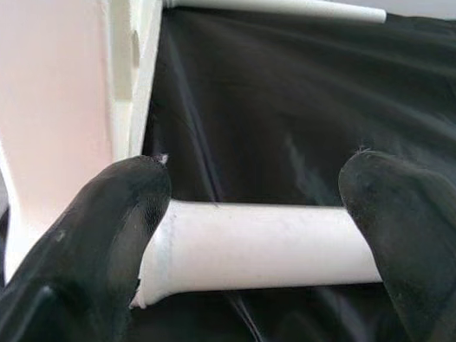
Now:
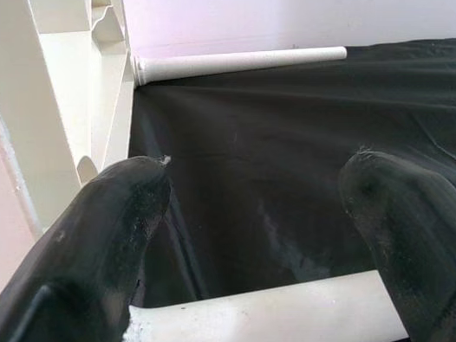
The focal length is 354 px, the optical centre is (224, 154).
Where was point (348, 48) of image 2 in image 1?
[387, 13]
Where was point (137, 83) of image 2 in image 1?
[165, 4]
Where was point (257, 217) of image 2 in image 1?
[284, 148]
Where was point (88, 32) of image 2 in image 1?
out of view
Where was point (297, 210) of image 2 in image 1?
[326, 149]
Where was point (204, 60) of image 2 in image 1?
out of view
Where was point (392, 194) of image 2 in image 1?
on the gripper
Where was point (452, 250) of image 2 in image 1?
on the gripper
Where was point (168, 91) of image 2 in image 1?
[198, 18]
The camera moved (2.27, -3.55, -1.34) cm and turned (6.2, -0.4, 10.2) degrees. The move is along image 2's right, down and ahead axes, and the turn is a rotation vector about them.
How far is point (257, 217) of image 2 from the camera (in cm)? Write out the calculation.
In image 1: (284, 148)
Lens distortion: small
Corrected for the turn = (284, 148) rotated by (-6.2, 0.4, -10.2) degrees = (288, 175)
Disparity in y = 175 - 217 = -42 px
Pixels from centre = 175 - 154 = 21 px
Depth = (focal length * move down - pixels from centre * move ahead) / disparity = (354 * (-3.55) - 21 * (-1.34)) / (-42) = (-1256.7 - (-28.14)) / (-42) = -1228.56 / (-42) = 29.3 cm
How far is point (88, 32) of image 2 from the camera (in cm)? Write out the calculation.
In image 1: out of view, so can't triangulate
Depth ~ 23.5 cm
